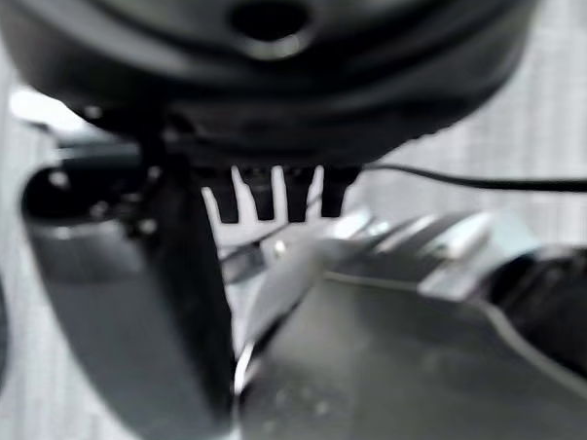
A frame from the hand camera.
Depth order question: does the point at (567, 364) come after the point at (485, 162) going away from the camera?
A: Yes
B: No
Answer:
B
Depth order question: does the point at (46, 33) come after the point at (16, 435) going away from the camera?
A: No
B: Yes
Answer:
A
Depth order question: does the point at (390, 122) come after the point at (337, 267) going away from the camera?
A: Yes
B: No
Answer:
B
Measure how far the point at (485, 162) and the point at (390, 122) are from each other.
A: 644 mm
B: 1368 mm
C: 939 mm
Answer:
A
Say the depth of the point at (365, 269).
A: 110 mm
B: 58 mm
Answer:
A
